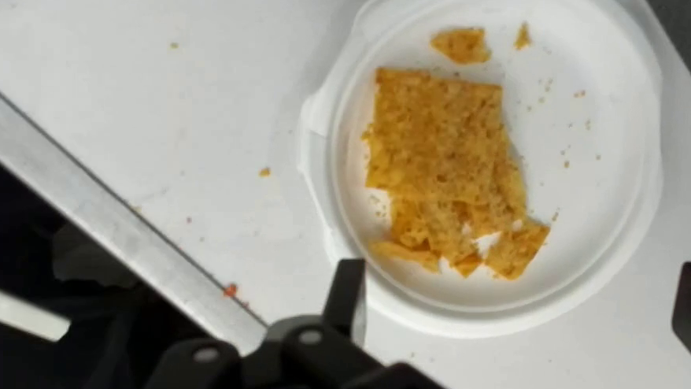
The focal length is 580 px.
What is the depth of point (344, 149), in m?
0.217
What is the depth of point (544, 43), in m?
0.227
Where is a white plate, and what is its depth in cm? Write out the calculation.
Position in the image: (579, 81)
Opposite edges: (304, 148), (659, 148)
Span in pixels = 659 - 304 = 355 px
Real span ≈ 14.4 cm
Distance from the camera = focal length × real span / span in pixels = 580 × 14.4 / 355 = 23.5 cm
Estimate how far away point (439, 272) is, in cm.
24.5
